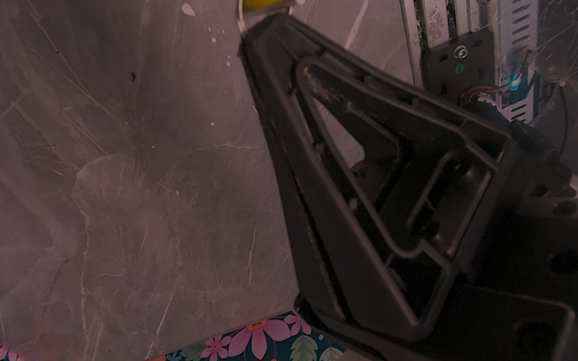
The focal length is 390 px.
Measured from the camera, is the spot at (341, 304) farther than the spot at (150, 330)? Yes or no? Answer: no
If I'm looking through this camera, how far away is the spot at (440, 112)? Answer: 12 centimetres
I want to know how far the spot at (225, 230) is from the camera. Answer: 54 centimetres
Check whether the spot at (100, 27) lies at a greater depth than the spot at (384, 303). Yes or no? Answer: yes
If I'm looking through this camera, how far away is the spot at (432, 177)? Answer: 12 centimetres
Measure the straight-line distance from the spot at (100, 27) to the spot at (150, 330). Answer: 48 centimetres
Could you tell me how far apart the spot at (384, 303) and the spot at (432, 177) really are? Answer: 4 centimetres
